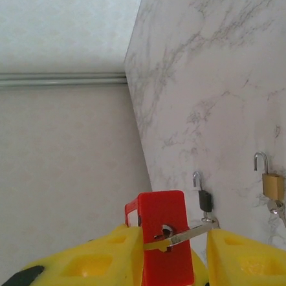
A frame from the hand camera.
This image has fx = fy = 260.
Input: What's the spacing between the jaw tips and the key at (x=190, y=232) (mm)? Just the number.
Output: 7
